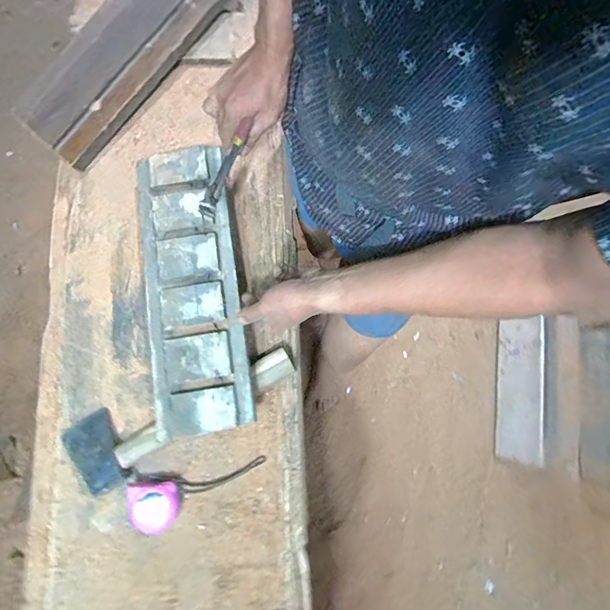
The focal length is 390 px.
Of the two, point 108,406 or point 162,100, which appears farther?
point 162,100

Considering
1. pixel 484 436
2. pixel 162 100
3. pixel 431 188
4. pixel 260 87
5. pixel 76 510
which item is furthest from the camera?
pixel 484 436

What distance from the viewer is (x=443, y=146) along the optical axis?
28.7 cm

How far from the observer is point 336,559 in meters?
1.168

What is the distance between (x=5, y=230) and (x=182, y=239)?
55.38 inches

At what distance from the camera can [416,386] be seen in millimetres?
1294

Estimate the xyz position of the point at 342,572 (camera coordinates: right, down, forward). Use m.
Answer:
(0.110, 0.788, 1.164)

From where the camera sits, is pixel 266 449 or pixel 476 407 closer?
pixel 266 449

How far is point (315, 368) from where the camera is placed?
128.7 cm

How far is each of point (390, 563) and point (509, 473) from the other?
1.538ft

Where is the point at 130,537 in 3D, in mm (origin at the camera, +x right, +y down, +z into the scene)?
(-259, 345, 586)

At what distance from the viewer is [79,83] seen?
0.635 meters

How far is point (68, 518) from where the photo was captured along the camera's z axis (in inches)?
22.92

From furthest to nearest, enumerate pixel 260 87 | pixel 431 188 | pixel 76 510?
pixel 76 510, pixel 260 87, pixel 431 188

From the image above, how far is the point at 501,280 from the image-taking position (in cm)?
35.9

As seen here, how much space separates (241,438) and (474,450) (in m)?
0.941

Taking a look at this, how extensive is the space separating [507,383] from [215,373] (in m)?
1.079

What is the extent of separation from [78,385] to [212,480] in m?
0.262

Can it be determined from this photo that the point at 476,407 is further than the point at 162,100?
Yes

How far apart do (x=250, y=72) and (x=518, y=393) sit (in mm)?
1222

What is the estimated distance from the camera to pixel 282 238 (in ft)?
2.177

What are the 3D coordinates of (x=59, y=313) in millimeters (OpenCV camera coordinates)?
(-398, 13, 639)

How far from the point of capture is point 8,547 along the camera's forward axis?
0.851 metres
